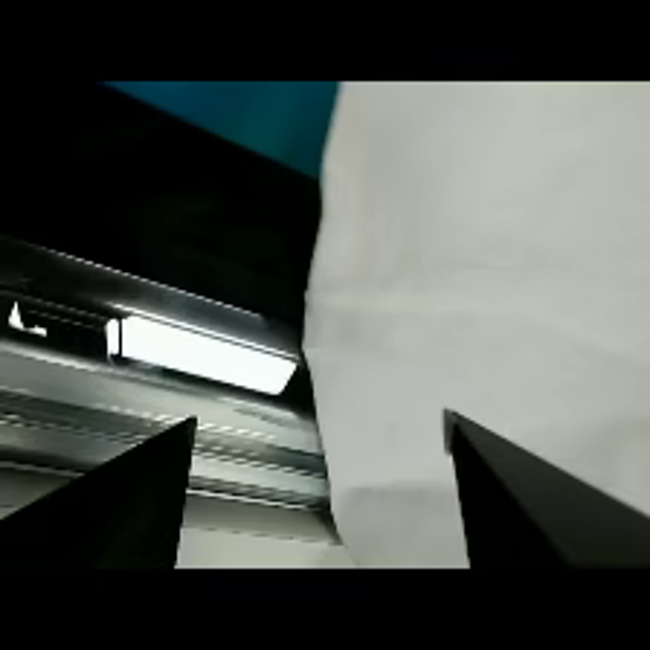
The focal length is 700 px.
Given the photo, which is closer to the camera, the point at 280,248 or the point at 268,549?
the point at 280,248

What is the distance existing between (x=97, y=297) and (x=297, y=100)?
0.068m

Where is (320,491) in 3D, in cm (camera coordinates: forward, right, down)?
(24.0, 0.6, 5.4)

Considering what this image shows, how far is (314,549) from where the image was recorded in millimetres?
257

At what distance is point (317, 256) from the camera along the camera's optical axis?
0.182m

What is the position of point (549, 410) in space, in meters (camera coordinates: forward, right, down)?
(0.245, 0.087, 0.026)

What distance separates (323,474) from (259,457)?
2.7cm

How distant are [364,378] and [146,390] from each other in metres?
0.065

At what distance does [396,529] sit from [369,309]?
10.5 cm

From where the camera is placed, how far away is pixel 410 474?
24.4 cm

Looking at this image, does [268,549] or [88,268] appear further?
[268,549]

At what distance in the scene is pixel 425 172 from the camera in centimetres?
17.6

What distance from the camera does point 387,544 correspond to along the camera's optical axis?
0.266 m

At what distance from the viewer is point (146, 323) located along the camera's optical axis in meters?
0.180

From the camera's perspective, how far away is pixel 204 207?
166mm

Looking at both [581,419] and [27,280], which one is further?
[581,419]

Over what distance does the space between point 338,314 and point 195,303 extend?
0.132 feet

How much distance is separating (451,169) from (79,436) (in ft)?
0.409

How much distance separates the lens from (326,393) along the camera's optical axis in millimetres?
212

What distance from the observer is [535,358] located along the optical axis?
0.746ft

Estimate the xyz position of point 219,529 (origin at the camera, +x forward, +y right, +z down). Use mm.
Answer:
(235, -28, 65)
